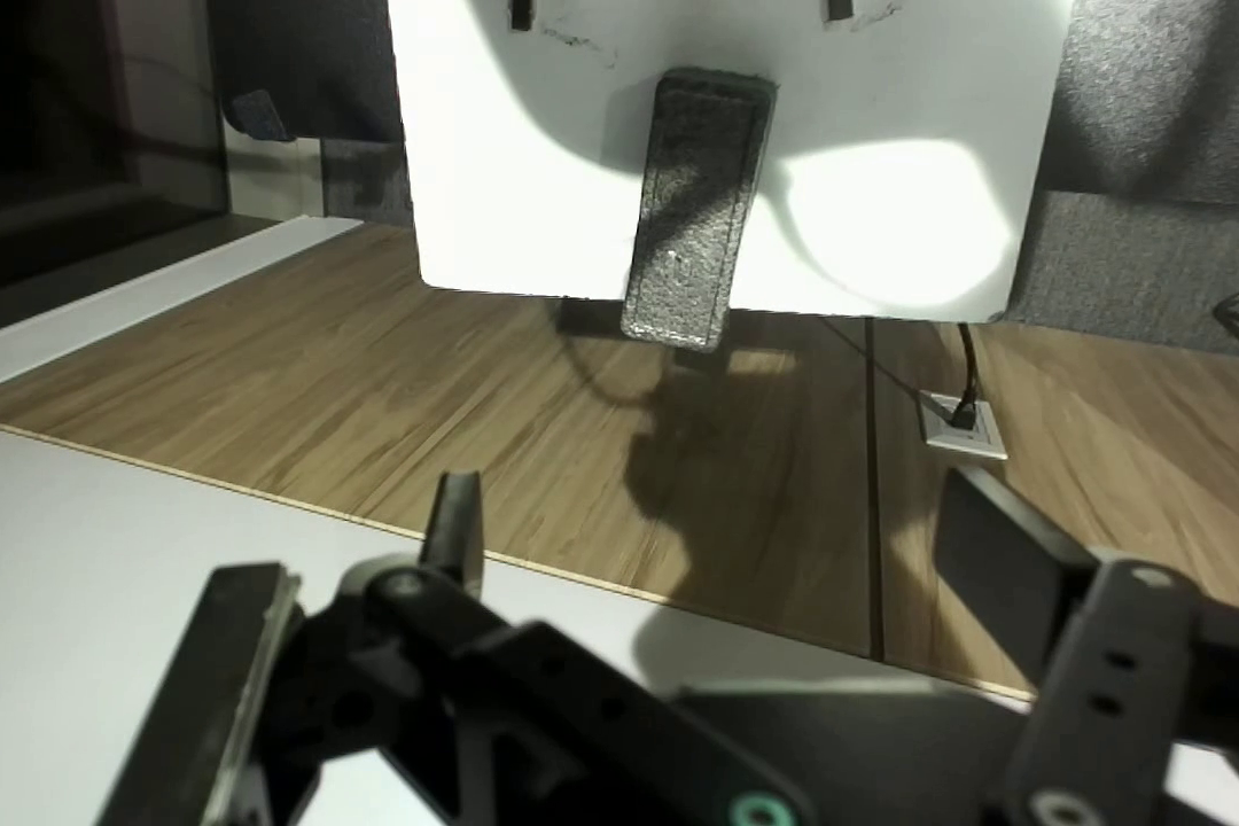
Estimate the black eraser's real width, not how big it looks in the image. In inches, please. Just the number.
2.0

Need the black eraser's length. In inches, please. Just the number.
5.0

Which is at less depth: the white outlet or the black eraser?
black eraser

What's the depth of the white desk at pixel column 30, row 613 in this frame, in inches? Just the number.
23.8

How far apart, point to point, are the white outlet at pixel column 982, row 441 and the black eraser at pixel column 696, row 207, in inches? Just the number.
26.8

